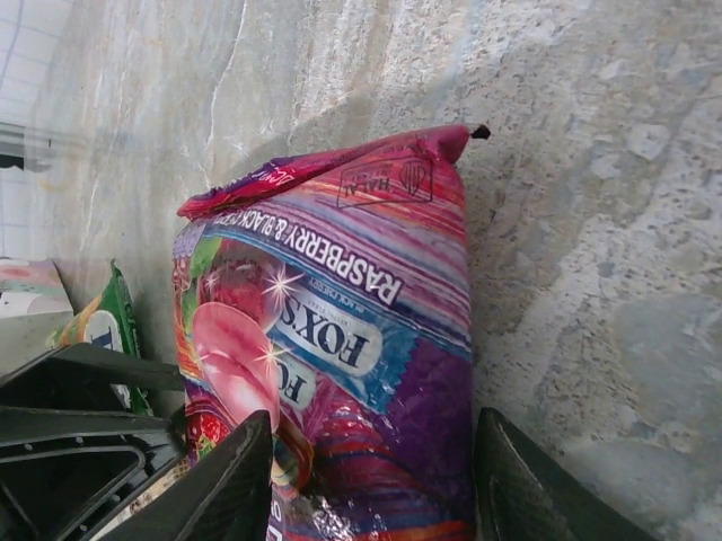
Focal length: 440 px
camera-to-point <591, 114> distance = 8cm
camera-to-point <437, 183> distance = 8cm
camera-to-point <536, 232> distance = 9cm
